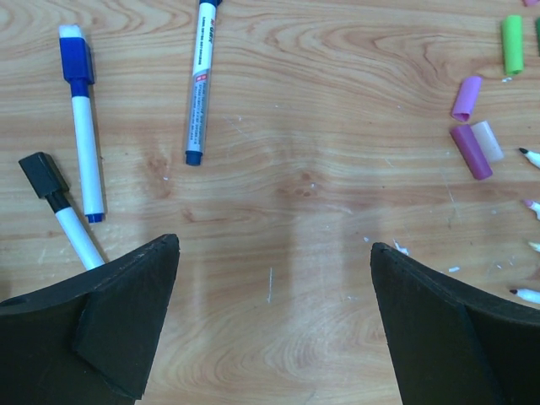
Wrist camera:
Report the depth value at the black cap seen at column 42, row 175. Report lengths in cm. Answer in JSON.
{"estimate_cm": 17.6}
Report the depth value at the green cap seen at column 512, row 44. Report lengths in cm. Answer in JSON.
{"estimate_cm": 24.3}
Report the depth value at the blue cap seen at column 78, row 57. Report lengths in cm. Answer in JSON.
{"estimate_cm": 18.2}
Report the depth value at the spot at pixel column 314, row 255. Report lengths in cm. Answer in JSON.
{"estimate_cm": 21.4}
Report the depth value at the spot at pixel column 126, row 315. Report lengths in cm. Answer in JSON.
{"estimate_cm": 9.9}
